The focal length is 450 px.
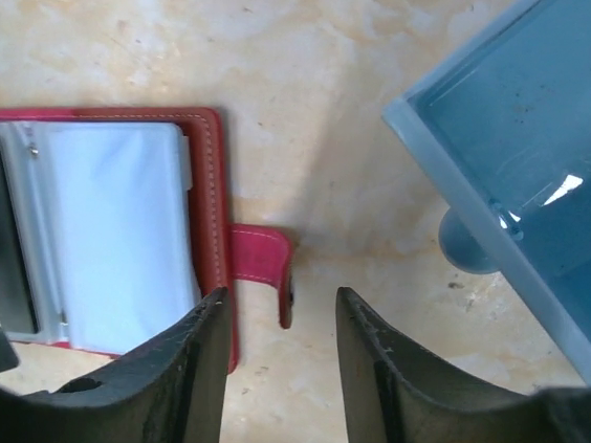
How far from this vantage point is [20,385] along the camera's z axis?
221 millimetres

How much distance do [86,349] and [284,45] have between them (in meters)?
0.149

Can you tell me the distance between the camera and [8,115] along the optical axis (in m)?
0.175

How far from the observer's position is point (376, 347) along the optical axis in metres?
0.093

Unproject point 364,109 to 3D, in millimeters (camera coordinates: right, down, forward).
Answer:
(22, -36, 145)

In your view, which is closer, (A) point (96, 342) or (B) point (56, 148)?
(B) point (56, 148)

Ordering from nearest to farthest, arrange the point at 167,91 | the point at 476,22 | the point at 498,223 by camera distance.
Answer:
the point at 498,223, the point at 476,22, the point at 167,91

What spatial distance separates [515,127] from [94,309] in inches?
6.59

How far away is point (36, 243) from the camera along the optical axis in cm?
18.2

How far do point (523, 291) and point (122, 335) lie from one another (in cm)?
15.8

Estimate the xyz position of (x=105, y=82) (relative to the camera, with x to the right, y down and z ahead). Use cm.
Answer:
(-6.9, -5.0, 16.5)

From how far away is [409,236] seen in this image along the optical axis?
0.152 m

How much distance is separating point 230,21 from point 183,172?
0.168 feet

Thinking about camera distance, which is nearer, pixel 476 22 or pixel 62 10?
pixel 476 22

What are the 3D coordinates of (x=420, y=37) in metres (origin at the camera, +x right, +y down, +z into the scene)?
(0.037, -0.055, 0.135)

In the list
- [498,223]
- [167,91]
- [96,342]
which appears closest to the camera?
[498,223]

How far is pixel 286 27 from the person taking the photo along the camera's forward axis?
0.473ft

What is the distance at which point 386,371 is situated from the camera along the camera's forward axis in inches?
3.17

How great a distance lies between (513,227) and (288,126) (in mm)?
79

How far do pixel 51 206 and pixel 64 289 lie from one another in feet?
0.115

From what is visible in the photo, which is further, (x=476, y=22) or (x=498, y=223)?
(x=476, y=22)

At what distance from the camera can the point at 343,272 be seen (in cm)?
16.2

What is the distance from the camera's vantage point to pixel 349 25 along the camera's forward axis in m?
0.139
